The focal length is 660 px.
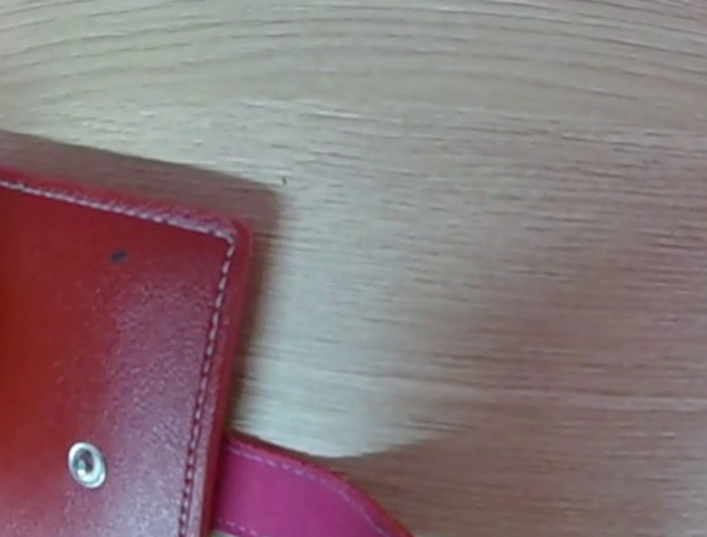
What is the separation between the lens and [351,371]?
11.8 cm

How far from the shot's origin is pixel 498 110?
110 mm

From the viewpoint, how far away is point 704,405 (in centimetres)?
10.5

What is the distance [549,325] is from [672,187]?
0.108 ft

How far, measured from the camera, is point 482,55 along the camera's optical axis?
0.110m

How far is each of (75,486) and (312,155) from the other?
0.081 m

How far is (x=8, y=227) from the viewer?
12.0 centimetres

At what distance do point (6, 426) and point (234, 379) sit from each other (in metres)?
0.053

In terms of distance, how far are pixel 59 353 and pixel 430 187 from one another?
0.255 ft

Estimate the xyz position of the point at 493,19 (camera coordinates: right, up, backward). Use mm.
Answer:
(24, 44, -109)

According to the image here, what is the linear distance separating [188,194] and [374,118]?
38 mm

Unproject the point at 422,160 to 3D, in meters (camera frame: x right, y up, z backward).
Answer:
(0.012, 0.019, -0.113)

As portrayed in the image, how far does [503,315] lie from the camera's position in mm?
112

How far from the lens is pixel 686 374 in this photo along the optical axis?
0.106 metres

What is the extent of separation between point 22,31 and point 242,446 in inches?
4.15

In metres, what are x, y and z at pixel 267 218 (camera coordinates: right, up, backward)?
(-0.016, 0.009, -0.119)

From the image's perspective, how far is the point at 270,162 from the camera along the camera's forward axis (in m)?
0.119

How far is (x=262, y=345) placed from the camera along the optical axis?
12.1 cm
